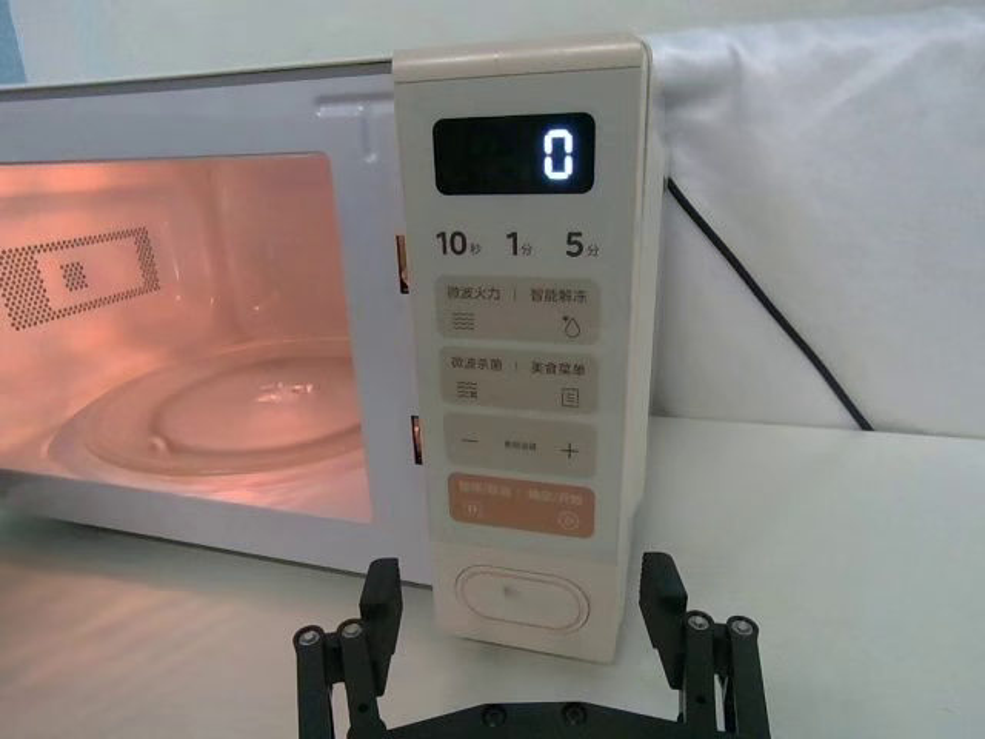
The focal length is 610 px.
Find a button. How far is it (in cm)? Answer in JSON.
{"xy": [514, 596], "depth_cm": 25.5}
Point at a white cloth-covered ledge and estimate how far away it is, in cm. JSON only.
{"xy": [825, 142], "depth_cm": 41.4}
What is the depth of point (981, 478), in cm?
40.7
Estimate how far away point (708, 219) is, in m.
0.460
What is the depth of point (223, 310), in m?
0.553
